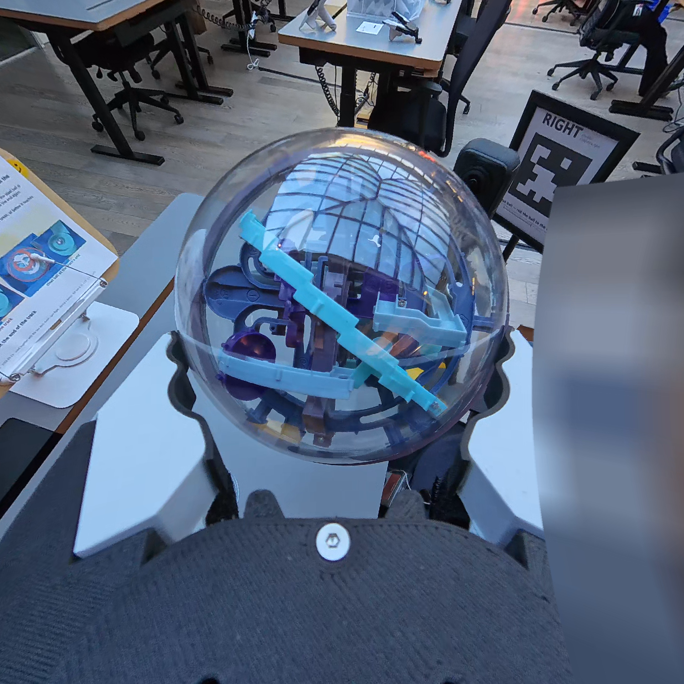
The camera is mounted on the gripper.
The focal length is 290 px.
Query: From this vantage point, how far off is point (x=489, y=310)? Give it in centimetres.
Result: 11.2
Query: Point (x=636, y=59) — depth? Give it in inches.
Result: 141.8
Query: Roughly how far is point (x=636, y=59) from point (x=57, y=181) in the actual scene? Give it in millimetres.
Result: 6389
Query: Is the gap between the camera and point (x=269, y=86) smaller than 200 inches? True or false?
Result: True.
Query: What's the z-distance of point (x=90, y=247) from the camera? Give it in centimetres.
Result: 50.5
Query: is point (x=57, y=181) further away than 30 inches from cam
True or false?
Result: True.
